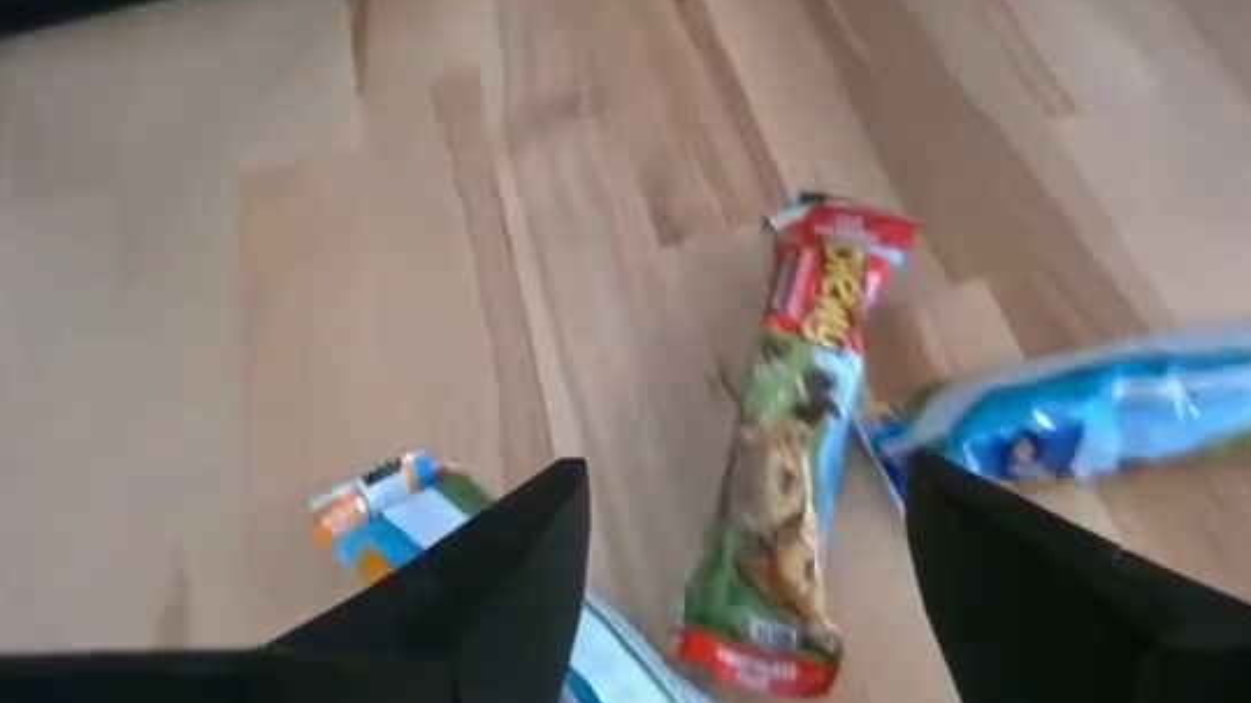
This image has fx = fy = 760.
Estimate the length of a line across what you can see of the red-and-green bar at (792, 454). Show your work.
True size ≈ 13.0 cm
Opposite edges: (751, 688), (839, 197)
Size in pixels = √((839 − 751)² + (688 − 197)²) = 499 px
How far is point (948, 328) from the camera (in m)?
0.215
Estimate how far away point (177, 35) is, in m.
0.296
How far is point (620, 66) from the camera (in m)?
0.269
